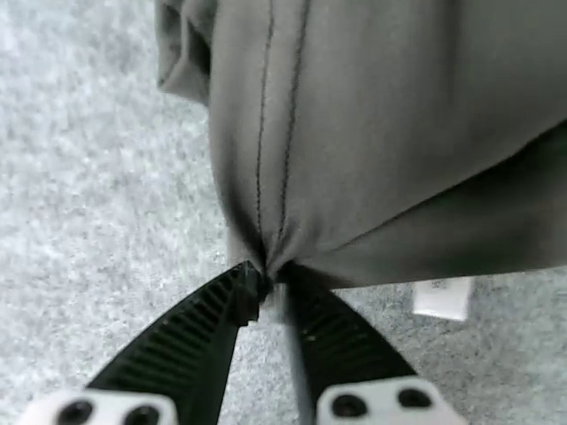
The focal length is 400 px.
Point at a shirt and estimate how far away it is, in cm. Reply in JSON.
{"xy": [372, 133], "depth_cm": 10.8}
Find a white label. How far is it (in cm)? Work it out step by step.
Position in the image: (440, 298)
Edges: (413, 299), (469, 299)
Size in the image = 469 − 413 = 56 px
Real size ≈ 1.9 cm
Distance = focal length × real size / size in the image = 400 × 1.9 / 56 = 13.6 cm
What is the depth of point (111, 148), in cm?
11.5
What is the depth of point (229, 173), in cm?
11.2
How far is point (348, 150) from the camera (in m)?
0.110
